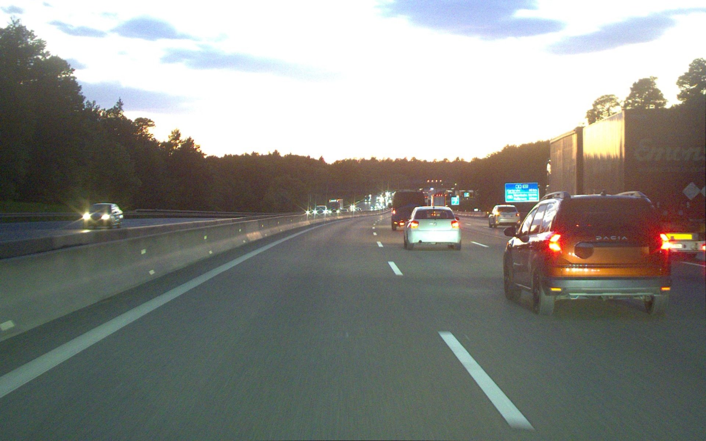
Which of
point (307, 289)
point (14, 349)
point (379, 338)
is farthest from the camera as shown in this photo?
point (307, 289)

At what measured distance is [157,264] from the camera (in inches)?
958

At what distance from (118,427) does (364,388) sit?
253cm

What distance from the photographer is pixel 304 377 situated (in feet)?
36.2

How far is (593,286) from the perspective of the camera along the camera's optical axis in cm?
1482

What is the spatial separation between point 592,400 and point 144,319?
26.1 ft

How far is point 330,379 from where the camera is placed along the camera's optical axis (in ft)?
36.0

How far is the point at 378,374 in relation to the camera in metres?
11.3

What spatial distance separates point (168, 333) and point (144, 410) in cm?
544

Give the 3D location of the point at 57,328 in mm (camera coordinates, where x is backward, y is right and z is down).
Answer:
(-15025, -3498, 1335)

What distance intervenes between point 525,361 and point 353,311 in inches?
222

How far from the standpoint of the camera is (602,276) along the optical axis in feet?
48.5

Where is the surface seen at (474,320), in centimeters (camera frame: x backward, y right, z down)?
(-1656, 163, 136)

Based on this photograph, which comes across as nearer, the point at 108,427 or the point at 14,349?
the point at 108,427

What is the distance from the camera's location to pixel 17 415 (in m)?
9.01

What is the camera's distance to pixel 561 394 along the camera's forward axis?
33.2 ft

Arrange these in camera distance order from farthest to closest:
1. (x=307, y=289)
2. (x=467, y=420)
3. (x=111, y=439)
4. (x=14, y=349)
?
(x=307, y=289) > (x=14, y=349) > (x=467, y=420) > (x=111, y=439)

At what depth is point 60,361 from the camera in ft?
39.3

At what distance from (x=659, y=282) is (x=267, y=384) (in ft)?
19.8

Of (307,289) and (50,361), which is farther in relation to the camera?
(307,289)

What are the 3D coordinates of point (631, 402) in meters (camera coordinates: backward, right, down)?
(-9.77, 2.17, 1.44)

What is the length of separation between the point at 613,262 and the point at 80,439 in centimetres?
826
